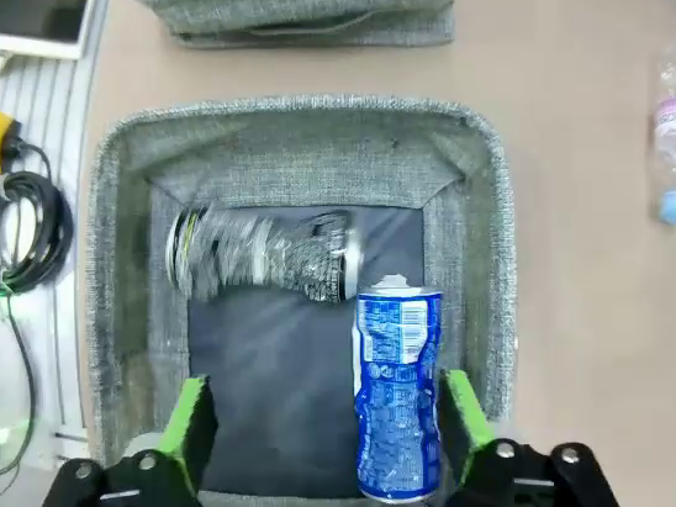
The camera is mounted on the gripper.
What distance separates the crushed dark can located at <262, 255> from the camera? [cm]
28 centimeters.

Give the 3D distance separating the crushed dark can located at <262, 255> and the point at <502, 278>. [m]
My estimate is 0.15 meters.

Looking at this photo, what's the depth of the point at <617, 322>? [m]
I'd say 0.29 meters.

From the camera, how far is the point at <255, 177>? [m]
The point at <255, 177> sits about 0.29 meters away.

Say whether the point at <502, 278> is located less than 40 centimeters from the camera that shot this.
yep

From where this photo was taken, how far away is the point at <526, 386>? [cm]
Around 29 centimeters.

